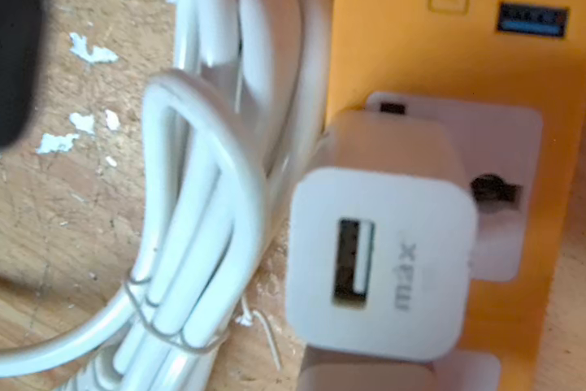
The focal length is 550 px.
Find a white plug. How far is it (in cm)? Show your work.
Position in the image: (383, 220)
Opposite edges: (290, 222), (472, 247)
Size in pixels = √((472 - 290)² + (247 - 222)²) = 184 px
Real size ≈ 2.7 cm
Distance from the camera = focal length · real size / size in pixels = 550 · 2.7 / 184 = 8.1 cm
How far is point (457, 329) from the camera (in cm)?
8.3
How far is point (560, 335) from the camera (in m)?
0.145
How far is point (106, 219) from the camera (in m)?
0.160
